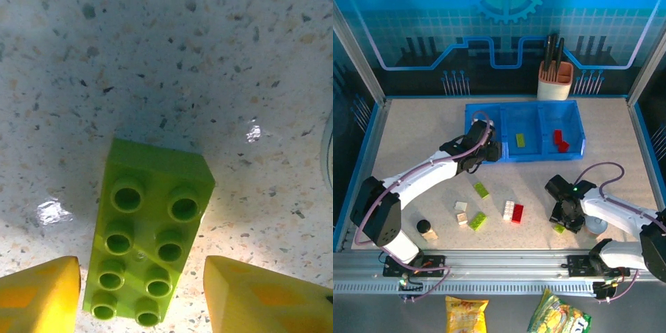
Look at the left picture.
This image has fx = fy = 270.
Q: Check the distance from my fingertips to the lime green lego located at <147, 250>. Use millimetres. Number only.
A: 11
